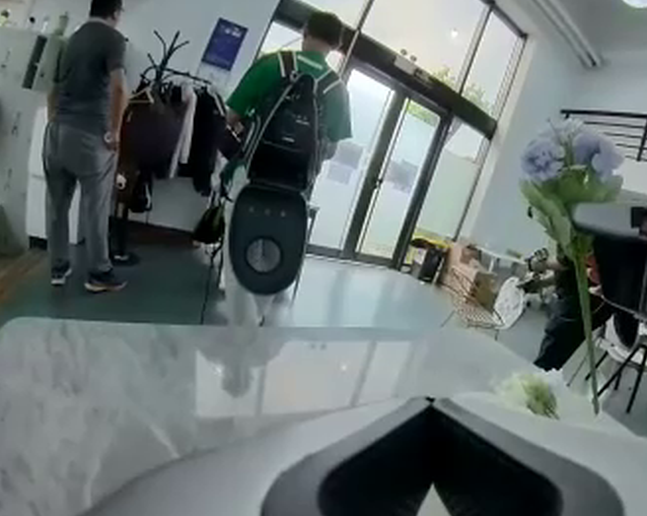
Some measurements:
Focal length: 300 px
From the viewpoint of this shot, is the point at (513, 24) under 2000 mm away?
no
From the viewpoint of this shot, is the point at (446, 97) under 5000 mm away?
yes
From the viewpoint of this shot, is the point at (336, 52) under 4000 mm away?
yes
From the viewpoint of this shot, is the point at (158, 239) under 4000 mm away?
yes
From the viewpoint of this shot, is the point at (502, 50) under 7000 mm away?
yes
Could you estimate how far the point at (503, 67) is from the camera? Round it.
354 cm
